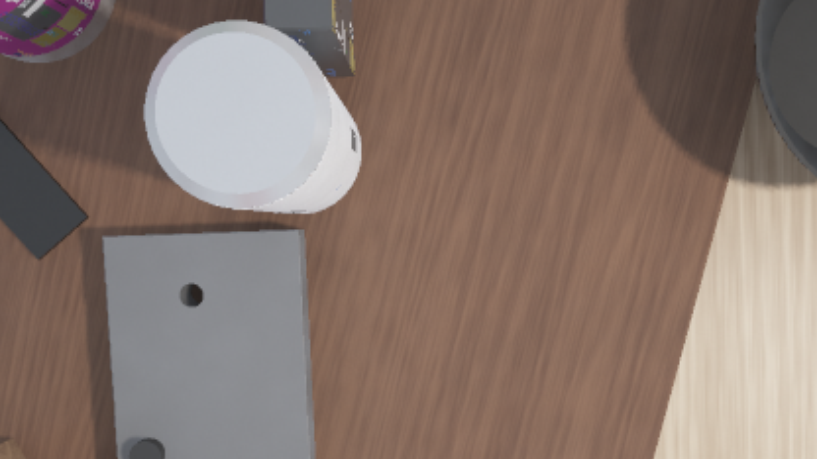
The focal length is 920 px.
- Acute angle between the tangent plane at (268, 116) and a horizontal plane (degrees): 0°
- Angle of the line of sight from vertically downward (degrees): 1°
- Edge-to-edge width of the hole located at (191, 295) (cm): 1 centimetre
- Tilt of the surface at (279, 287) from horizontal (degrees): 0°
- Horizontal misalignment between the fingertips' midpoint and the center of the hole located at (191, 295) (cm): 10 centimetres
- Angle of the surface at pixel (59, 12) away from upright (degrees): 0°
